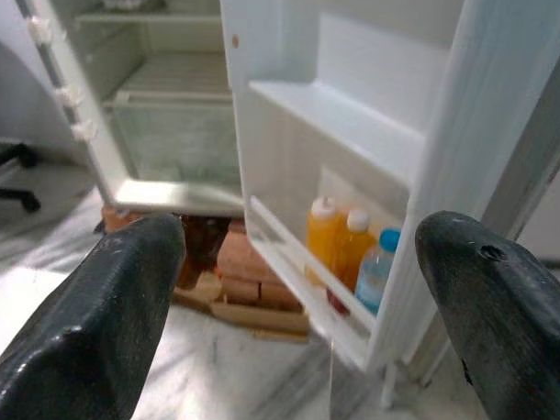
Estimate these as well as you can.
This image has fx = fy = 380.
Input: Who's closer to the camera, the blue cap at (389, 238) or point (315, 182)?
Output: the blue cap at (389, 238)
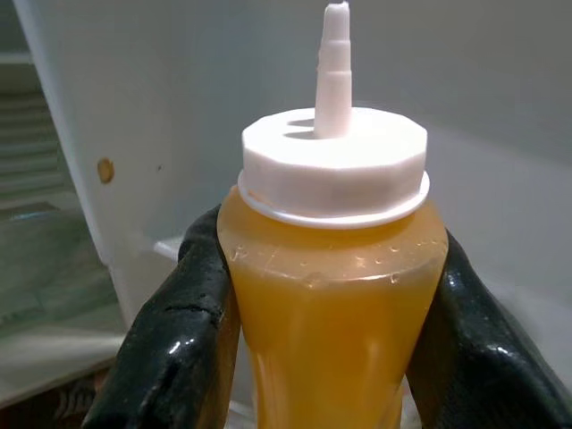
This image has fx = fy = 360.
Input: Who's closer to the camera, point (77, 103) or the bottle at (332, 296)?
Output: the bottle at (332, 296)
